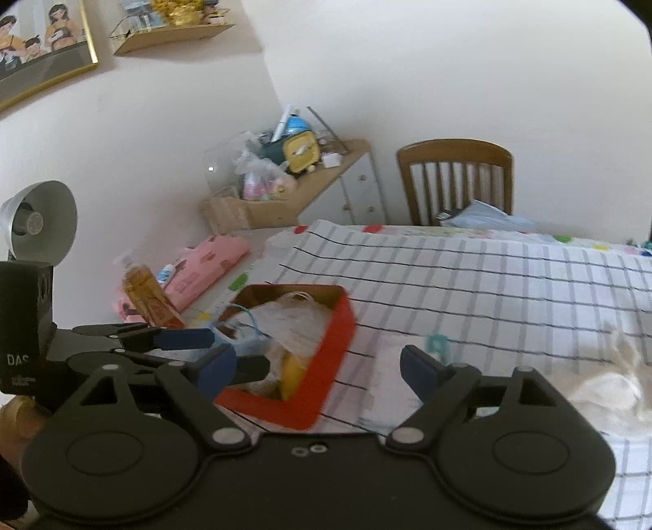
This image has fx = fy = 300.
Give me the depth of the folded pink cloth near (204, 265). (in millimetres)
Around 712 millimetres

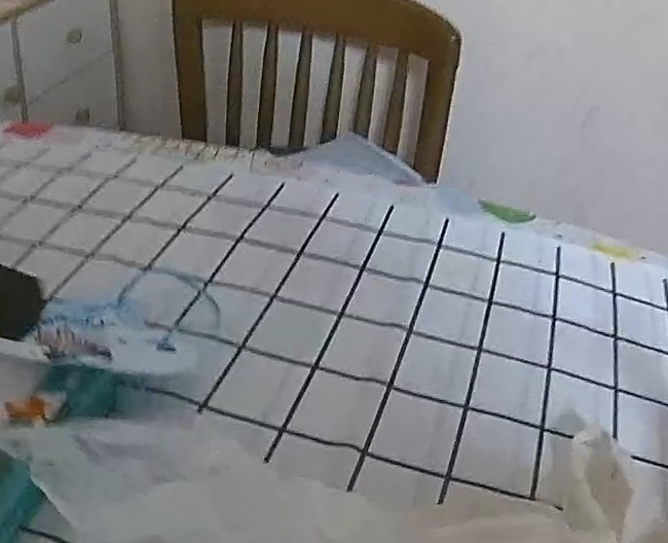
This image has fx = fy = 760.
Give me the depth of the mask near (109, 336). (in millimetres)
Around 351 millimetres

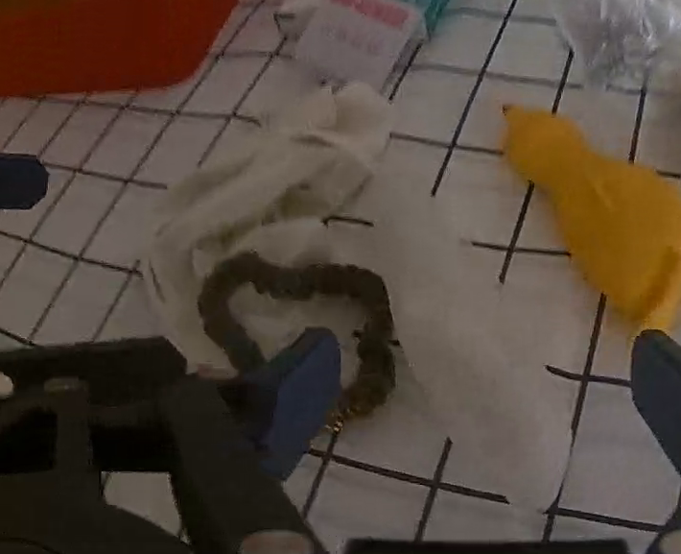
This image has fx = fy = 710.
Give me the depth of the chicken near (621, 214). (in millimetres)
Around 222 millimetres

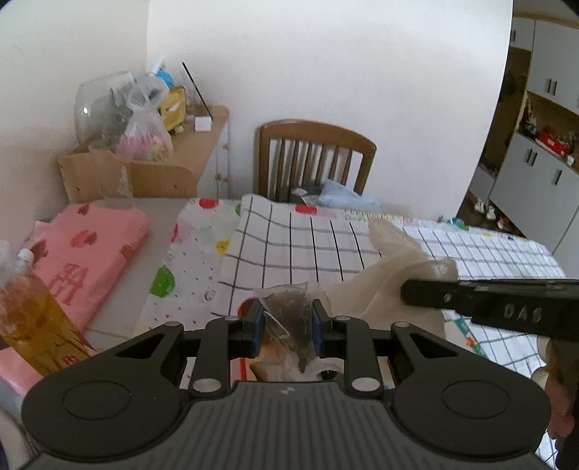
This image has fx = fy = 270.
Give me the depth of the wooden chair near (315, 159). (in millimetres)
Around 1081 millimetres

